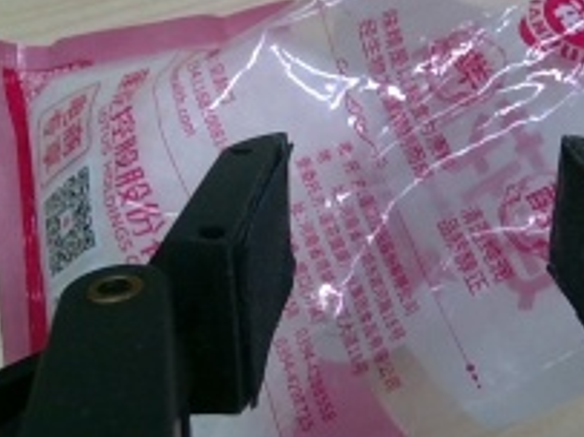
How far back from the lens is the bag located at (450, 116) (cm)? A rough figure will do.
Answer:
Close to 15 centimeters.
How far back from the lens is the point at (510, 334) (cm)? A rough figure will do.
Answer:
Close to 14 centimeters.
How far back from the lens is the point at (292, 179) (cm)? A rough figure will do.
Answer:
Close to 15 centimeters.
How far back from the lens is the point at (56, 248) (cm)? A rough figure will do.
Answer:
Close to 17 centimeters.
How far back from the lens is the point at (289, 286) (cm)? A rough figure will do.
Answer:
Close to 11 centimeters.
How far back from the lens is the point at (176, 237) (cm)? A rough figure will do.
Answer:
Close to 8 centimeters.
